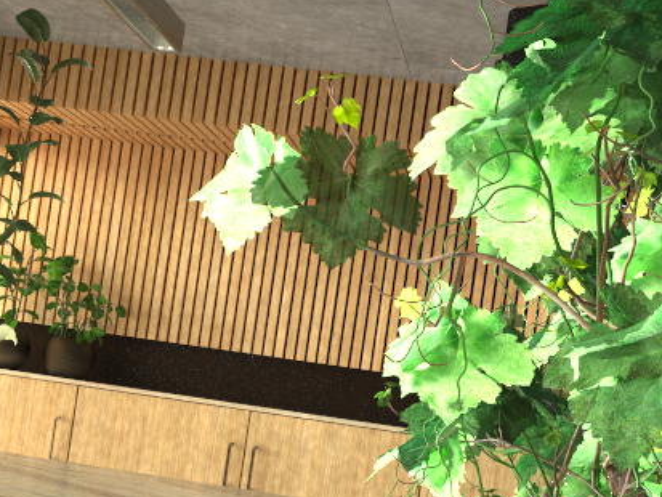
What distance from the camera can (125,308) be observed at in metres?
10.5

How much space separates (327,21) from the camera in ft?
26.7

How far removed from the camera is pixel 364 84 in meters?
9.30

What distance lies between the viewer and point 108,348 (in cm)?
1069

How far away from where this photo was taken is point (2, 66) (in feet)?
31.6

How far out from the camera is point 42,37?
26.3 feet

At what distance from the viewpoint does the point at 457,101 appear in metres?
9.21

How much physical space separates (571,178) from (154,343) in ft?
32.4

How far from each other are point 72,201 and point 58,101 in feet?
4.31

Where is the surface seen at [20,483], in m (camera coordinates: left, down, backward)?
(1.11, 0.84, -5.01)

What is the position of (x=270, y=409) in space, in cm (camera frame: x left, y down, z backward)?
(42, 110, -964)

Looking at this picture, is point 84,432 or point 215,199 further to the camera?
point 84,432

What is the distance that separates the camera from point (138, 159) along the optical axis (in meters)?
10.6

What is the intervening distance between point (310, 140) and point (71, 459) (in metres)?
9.25

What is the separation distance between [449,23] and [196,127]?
2392mm

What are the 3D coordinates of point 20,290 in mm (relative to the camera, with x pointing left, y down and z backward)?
(2240, 307, -10206)

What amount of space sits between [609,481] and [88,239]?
363 inches

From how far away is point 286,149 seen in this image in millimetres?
930

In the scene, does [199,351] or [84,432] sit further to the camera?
[199,351]

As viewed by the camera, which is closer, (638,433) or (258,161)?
(638,433)

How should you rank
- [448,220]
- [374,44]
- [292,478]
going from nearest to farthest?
[374,44] → [292,478] → [448,220]

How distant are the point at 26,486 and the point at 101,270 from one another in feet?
18.7

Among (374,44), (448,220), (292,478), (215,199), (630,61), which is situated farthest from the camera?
(448,220)
